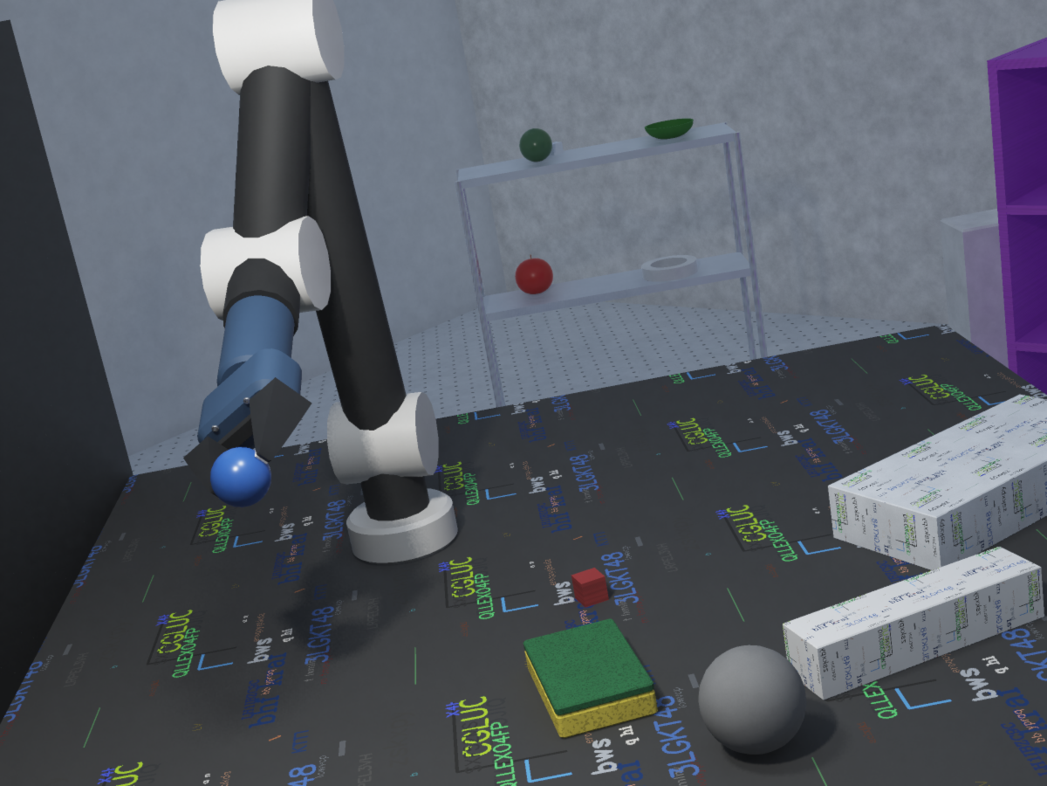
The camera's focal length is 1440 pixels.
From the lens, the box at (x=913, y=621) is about 962 mm away.
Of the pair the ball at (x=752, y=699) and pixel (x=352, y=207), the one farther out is pixel (x=352, y=207).
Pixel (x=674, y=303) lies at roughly 4882 mm from the camera.
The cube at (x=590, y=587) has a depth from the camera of 1134 mm.
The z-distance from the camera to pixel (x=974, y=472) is 1139 mm.
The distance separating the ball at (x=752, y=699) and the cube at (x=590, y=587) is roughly 279 mm.
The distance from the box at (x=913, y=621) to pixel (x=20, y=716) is 679 mm.
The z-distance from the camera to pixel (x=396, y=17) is 4917 mm.
